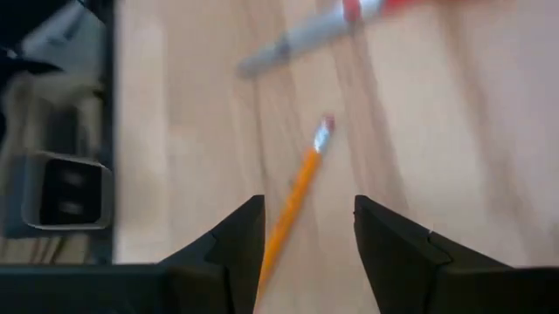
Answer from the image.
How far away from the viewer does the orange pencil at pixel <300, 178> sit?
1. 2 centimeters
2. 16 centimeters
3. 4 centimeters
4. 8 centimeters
2.
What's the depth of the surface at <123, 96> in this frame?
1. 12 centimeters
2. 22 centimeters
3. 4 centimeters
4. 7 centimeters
2.
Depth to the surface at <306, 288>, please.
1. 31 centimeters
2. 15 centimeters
2.
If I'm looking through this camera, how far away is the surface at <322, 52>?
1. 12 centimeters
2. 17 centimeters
2.
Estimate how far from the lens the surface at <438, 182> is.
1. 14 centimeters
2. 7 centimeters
1.
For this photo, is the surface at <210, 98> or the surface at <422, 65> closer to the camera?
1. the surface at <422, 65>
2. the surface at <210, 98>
1.
